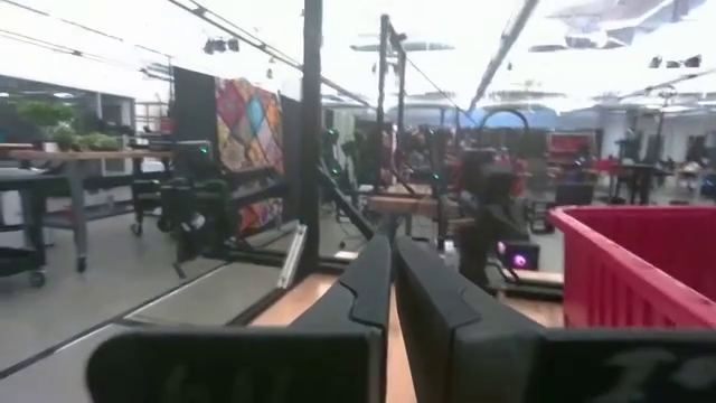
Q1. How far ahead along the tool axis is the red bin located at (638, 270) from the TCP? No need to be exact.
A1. 13 centimetres

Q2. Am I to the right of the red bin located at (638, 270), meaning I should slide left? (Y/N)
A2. N

